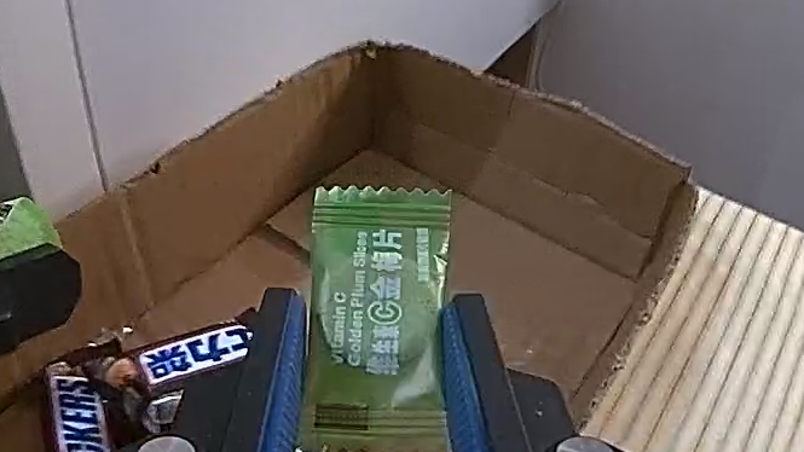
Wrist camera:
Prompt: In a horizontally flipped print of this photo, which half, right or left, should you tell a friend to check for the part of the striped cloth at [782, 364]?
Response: Left

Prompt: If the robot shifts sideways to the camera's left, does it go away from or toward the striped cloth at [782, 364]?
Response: Away from

